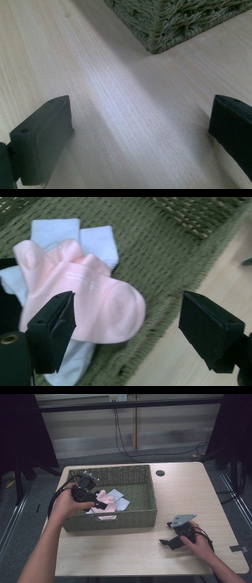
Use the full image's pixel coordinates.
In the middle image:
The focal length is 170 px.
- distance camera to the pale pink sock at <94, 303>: 18.5 centimeters.
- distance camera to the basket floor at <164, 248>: 27.9 centimeters.
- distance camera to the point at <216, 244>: 17.7 centimeters.
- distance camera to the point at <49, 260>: 18.4 centimeters.
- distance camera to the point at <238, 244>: 31.6 centimeters.
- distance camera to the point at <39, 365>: 6.8 centimeters.
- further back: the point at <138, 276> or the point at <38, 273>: The point at <138, 276>.
